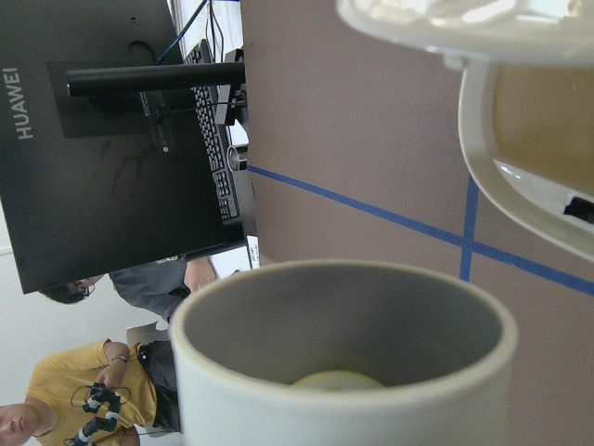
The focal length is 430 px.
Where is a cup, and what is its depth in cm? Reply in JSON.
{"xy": [312, 352], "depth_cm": 14.6}
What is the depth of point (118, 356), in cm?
195.0
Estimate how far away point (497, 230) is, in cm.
34.7
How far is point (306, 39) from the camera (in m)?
0.500
